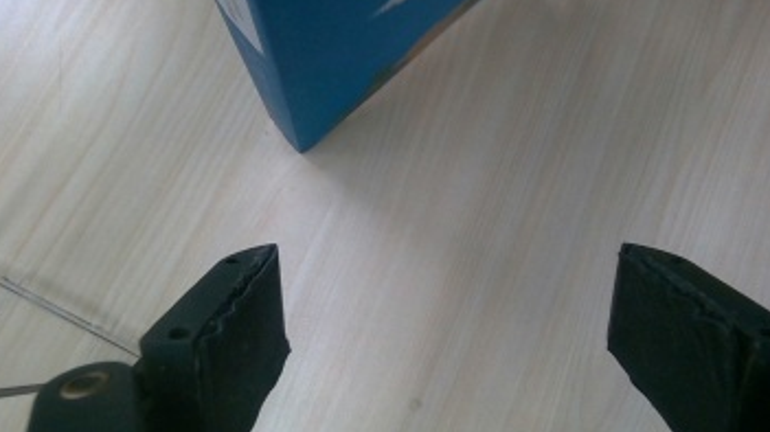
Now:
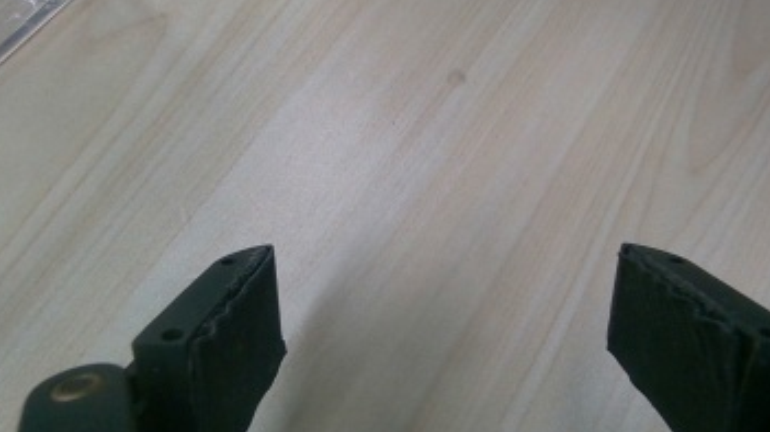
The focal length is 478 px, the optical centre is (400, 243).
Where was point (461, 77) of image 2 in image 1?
[418, 399]
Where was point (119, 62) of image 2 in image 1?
out of view
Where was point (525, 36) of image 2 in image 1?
[457, 356]
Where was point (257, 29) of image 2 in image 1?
[281, 394]
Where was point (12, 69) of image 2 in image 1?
out of view
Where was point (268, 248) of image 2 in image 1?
on the gripper
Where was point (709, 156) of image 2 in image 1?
[596, 421]
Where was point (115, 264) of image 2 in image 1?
out of view
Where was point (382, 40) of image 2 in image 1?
[362, 383]
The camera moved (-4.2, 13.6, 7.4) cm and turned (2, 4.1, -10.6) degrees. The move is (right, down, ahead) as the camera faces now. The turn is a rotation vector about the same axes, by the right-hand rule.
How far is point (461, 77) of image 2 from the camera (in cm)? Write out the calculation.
Match in image 1: (418, 399)
Lens distortion: small
Corrected for the turn = (418, 399) rotated by (-2, -4.1, 10.6) degrees = (353, 415)
Disparity in y = 415 - 77 = 338 px
Pixels from centre = 415 - 243 = 172 px
Depth = (focal length * move down - pixels from centre * move ahead) / disparity = (478 * 13.6 - 172 * 7.4) / 338 = (6500.8 - 1272.8) / 338 = 5228 / 338 = 15.5 cm
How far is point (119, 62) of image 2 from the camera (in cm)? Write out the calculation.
Match in image 1: out of view, so can't triangulate
Depth ~ 14.4 cm
